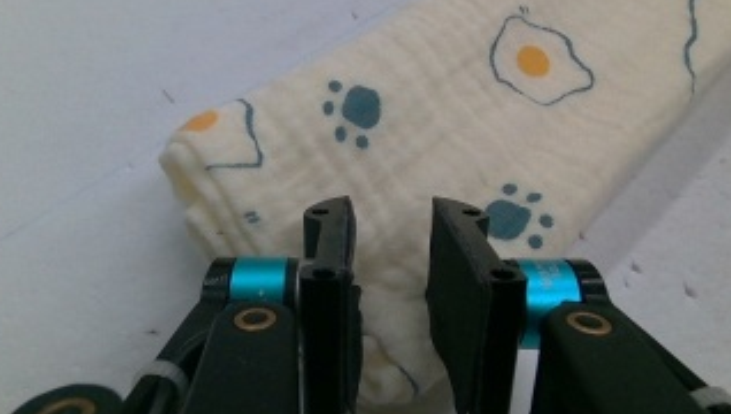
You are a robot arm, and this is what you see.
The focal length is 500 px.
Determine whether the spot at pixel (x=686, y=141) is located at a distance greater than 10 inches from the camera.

no

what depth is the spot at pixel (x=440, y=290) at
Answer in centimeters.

8.7 centimeters

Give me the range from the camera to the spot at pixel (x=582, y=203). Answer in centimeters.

10.7 centimeters

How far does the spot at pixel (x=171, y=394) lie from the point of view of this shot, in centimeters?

6.1 centimeters

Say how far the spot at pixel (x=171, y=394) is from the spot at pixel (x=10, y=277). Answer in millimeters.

76 millimeters

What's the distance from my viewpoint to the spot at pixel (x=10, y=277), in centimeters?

11.0 centimeters

